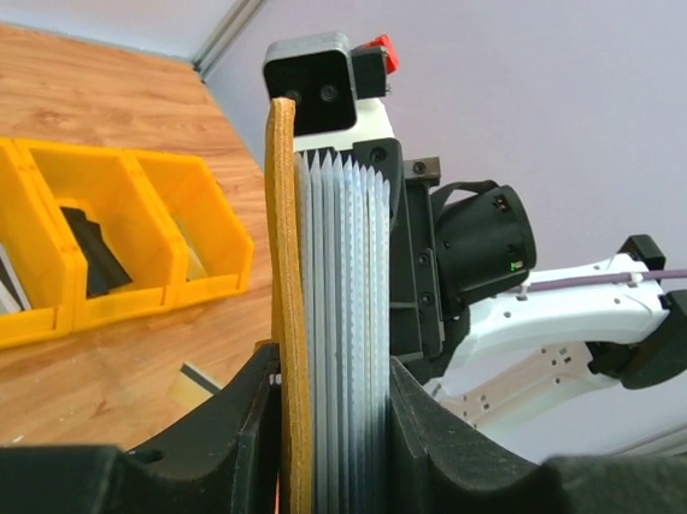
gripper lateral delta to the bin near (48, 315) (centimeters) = left: 25.0
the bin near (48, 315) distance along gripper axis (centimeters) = 18.2
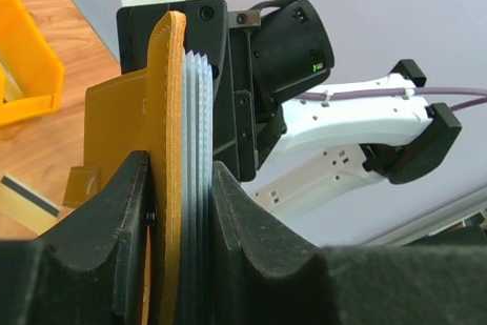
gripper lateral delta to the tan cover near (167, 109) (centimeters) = left: 0.4
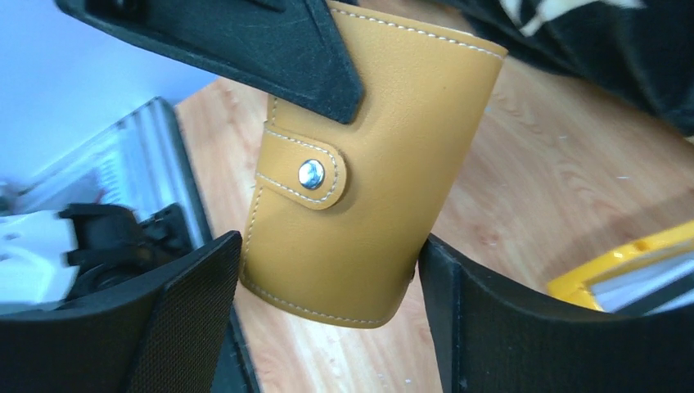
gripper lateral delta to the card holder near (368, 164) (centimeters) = right: 1.4
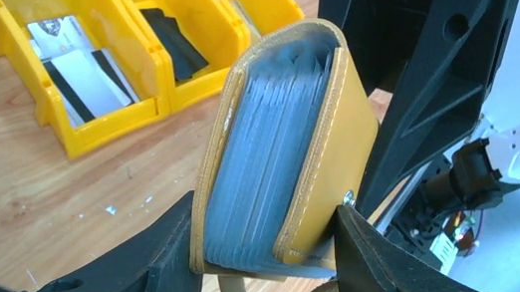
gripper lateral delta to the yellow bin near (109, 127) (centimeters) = left: 17.3
